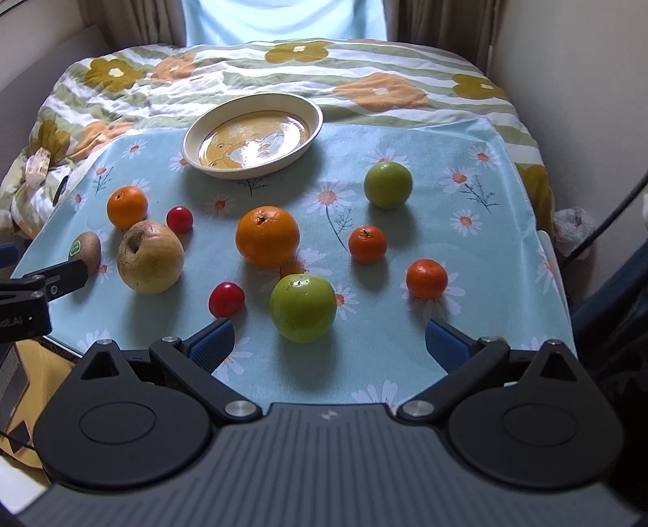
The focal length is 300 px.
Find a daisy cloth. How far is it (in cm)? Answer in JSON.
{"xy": [466, 216], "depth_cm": 32.0}
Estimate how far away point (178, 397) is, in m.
0.056
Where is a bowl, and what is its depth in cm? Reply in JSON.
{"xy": [233, 147], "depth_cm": 39.4}
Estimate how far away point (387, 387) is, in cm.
22.2
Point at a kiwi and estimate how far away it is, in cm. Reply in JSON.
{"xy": [86, 247], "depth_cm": 27.7}
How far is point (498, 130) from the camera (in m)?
0.662
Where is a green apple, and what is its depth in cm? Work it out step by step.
Location: (302, 300)
Endpoints: (303, 273), (303, 343)
Span in pixels = 343 - 273 = 70 px
Actual span ≈ 5.4 cm
Depth = focal length · actual span / span in pixels = 300 · 5.4 / 70 = 23.1 cm
